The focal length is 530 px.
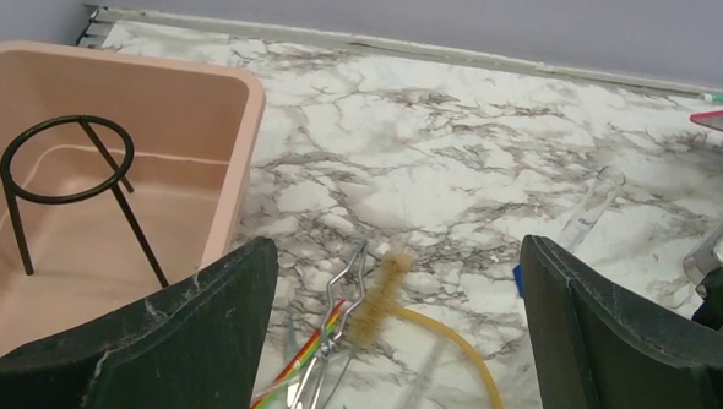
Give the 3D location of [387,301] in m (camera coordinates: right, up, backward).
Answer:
(0.024, -0.085, -0.470)

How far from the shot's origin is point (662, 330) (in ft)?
0.254

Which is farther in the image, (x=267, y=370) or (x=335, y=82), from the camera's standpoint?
(x=335, y=82)

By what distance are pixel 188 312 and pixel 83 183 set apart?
48.8 centimetres

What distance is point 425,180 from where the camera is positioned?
0.580 metres

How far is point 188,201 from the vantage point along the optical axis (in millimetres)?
534

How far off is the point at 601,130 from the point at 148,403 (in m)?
0.682

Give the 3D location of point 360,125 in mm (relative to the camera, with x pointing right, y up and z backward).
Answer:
(1, 93, -621)

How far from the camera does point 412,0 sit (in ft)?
2.235

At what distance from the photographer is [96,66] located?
17.22 inches

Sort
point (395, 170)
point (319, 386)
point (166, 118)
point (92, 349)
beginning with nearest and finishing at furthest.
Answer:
point (92, 349)
point (319, 386)
point (166, 118)
point (395, 170)

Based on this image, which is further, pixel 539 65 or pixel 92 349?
pixel 539 65

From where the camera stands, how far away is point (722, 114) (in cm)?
56.4

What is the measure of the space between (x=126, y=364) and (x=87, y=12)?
775 mm

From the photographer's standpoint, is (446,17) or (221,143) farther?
(446,17)

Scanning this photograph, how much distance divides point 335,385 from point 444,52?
0.475 meters

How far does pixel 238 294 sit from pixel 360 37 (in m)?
0.656

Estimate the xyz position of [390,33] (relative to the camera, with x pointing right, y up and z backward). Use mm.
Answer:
(41, 236, -723)

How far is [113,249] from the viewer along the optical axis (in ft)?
1.629

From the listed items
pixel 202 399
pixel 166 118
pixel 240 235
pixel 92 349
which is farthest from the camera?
pixel 240 235

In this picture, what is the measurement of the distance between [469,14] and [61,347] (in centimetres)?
69.4

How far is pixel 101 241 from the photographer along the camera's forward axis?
0.499 metres

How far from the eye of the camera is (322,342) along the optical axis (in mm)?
451
